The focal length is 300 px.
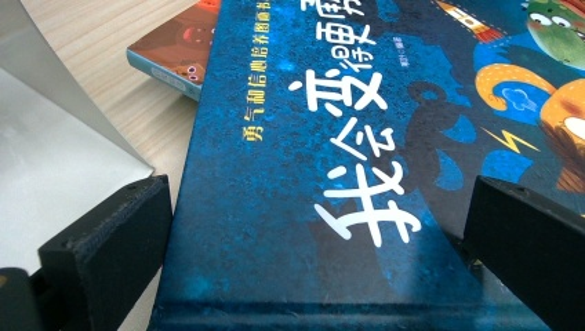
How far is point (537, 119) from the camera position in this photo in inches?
4.74

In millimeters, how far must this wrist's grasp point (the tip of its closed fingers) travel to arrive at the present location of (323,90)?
37

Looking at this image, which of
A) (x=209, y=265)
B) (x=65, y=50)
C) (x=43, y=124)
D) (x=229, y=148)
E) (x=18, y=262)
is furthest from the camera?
(x=65, y=50)

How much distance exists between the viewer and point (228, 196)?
0.284ft

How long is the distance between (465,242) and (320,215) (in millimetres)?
42

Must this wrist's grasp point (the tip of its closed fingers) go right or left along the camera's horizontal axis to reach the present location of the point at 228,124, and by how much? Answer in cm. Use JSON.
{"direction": "left", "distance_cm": 3.1}

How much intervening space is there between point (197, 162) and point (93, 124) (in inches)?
3.63

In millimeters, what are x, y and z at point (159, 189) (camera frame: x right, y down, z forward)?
(-34, 6, 76)

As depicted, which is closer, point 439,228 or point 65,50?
point 439,228

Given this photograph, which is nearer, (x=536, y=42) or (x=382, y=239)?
(x=382, y=239)

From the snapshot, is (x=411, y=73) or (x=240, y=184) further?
(x=411, y=73)

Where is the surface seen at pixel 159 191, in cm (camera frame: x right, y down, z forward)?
(-3.4, 0.6, 7.6)

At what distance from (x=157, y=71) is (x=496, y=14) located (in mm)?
192

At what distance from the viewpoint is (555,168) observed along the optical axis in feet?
0.341

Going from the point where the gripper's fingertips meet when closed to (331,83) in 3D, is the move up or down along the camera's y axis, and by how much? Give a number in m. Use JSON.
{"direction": "up", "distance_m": 0.040}

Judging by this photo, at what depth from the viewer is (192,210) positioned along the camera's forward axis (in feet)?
0.274

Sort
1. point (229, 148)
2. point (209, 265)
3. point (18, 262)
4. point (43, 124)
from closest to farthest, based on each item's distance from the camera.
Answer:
point (209, 265)
point (229, 148)
point (18, 262)
point (43, 124)

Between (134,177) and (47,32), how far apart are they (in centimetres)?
13.2

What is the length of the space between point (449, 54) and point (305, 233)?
12.1cm

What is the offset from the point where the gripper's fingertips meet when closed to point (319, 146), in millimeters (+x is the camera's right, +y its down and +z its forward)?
(-1, -14, -15)

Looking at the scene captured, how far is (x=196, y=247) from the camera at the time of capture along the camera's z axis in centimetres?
7.8

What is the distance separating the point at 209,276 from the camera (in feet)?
0.244

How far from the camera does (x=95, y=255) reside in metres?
0.055

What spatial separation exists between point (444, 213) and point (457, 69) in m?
0.081

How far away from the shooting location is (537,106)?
4.97 inches

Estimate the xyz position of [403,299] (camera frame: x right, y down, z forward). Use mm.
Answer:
(28, 34, 75)

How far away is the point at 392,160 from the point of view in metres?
0.099
